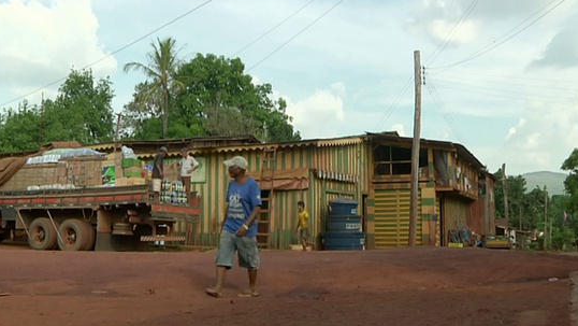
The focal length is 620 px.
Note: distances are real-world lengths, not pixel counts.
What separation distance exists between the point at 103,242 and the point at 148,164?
663cm

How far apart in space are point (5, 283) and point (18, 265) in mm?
1926

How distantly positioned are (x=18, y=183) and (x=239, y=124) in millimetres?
24501

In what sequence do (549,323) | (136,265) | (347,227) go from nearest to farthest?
(549,323) → (136,265) → (347,227)

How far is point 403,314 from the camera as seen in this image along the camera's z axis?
6.13 m

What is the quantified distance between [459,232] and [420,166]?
3846 mm

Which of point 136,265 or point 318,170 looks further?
point 318,170

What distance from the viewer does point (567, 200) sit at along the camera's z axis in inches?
1804

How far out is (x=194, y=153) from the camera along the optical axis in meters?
21.6

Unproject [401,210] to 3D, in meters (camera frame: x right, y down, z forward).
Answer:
(4.64, 1.95, 25.64)

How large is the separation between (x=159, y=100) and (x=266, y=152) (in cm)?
2618

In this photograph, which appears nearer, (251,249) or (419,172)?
(251,249)

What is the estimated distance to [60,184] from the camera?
1676 cm

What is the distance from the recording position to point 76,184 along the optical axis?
54.5ft

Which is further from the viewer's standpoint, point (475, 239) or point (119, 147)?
point (475, 239)

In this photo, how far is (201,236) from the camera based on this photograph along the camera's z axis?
70.5 feet

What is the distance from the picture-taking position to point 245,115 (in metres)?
46.5

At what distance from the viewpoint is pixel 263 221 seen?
2114cm

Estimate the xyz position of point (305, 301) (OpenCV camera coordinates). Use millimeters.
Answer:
(200, 1671, 7449)

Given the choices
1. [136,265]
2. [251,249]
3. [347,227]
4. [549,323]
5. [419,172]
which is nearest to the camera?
[549,323]

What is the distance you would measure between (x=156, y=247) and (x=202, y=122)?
28.7 m

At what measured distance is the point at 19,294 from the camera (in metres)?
7.70

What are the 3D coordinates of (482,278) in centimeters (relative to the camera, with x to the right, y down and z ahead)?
(326, 194, 1048)
